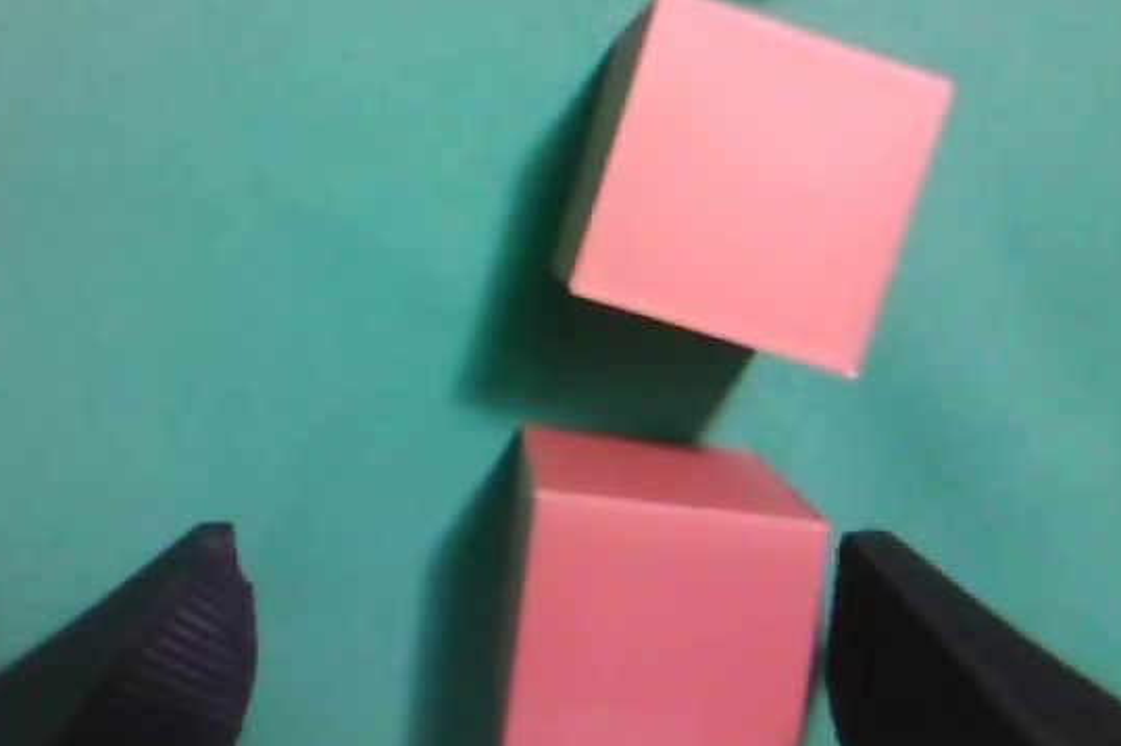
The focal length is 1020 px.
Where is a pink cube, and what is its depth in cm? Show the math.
Pixel: (669, 559)
Edge pixels: (519, 603), (814, 628)
Size in the image = √((814 − 519)² + (628 − 603)²) = 296 px
True size ≈ 3.1 cm
Depth = focal length × true size / size in the image = 1020 × 3.1 / 296 = 10.7 cm
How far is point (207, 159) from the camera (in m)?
0.124
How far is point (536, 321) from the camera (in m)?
0.129
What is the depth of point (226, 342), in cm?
12.7
